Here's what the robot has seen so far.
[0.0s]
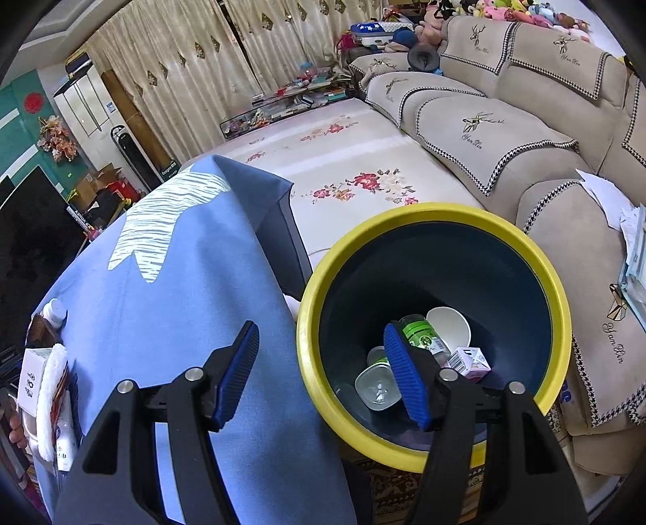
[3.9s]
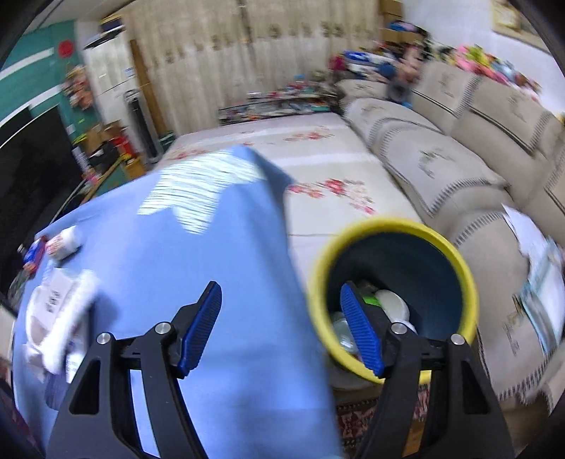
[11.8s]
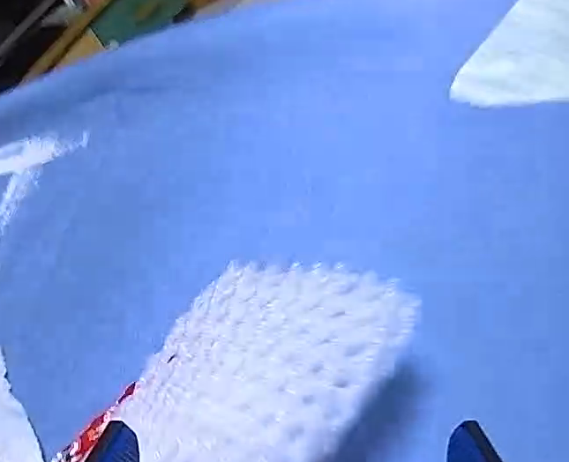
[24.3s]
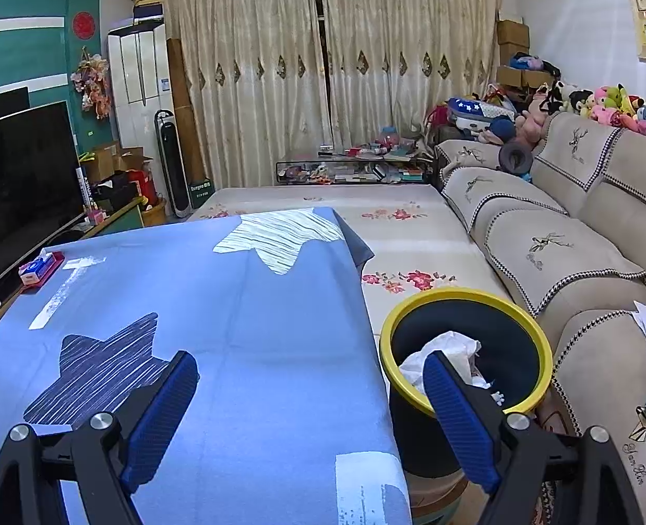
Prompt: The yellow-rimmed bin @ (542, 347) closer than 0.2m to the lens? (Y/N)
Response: N.

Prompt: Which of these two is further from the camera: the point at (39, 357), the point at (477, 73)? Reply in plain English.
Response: Between the point at (39, 357) and the point at (477, 73), the one lying at greater depth is the point at (477, 73).

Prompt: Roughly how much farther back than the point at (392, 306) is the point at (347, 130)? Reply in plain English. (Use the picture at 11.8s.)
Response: The distance from the camera to the point at (347, 130) minus the distance to the point at (392, 306) comes out to 0.086m.

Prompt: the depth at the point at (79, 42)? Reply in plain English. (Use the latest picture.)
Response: The point at (79, 42) lies at roughly 1.560m from the camera.

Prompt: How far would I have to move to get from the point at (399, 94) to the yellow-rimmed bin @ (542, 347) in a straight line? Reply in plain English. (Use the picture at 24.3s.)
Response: A string stretched from the point at (399, 94) to the yellow-rimmed bin @ (542, 347) would measure 2.750m.

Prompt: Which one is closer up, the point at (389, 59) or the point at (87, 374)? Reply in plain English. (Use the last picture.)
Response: Between the point at (389, 59) and the point at (87, 374), the one closer to the camera is the point at (87, 374).

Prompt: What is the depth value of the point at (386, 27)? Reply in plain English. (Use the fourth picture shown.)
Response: The point at (386, 27) appears at a camera distance of 2.217m.

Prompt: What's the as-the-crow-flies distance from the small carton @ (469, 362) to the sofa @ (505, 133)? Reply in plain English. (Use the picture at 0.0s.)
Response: A string stretched from the small carton @ (469, 362) to the sofa @ (505, 133) would measure 0.803m.

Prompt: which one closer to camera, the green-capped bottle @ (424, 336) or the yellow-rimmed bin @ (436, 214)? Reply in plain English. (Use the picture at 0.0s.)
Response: Weighing the green-capped bottle @ (424, 336) against the yellow-rimmed bin @ (436, 214) for camera distance, the nearer is the yellow-rimmed bin.

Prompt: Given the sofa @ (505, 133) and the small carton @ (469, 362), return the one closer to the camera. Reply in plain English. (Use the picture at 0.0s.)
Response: Looking at the sofa @ (505, 133) and the small carton @ (469, 362), what sits nearer the lens is the small carton.

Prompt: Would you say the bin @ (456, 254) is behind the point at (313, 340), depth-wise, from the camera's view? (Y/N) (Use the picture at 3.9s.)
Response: Y.

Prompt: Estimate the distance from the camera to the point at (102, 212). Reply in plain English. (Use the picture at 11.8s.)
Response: The range from the camera to the point at (102, 212) is 0.291m.

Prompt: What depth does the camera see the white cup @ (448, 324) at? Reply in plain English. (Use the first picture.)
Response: The z-distance from the camera to the white cup @ (448, 324) is 0.312m.

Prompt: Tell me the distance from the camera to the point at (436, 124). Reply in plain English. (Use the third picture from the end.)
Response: Along the camera's viewing axis, the point at (436, 124) is 1.193m out.

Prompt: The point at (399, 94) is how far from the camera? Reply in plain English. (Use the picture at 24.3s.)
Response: The point at (399, 94) has a depth from the camera of 2.529m.

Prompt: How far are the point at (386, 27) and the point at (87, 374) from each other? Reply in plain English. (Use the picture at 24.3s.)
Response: The vector from the point at (386, 27) to the point at (87, 374) has a length of 3.038m.

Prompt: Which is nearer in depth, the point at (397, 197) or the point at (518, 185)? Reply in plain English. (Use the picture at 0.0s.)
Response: Out of the point at (397, 197) and the point at (518, 185), closest to the camera is the point at (518, 185).

